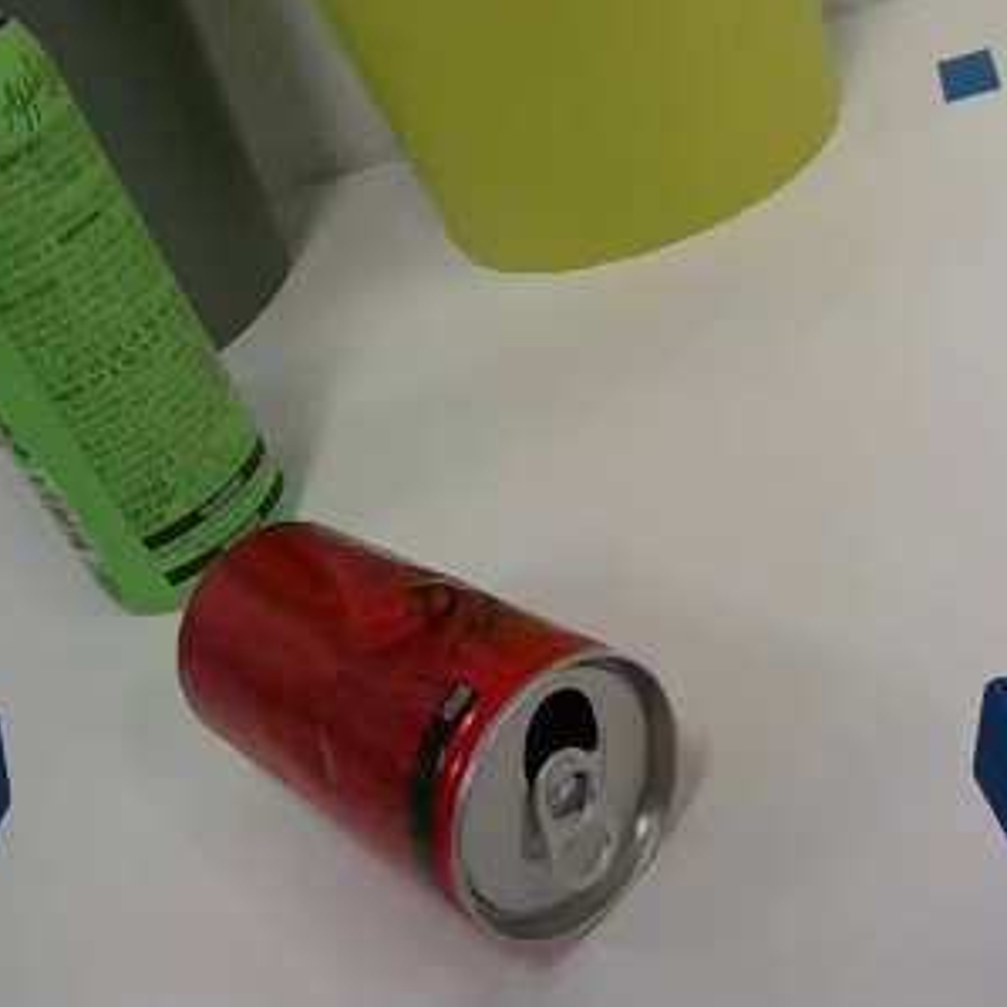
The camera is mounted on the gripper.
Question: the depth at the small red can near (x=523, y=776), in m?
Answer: 0.224

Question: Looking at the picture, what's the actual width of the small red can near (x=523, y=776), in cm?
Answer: 4.8

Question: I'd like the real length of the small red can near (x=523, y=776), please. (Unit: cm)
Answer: 10.9

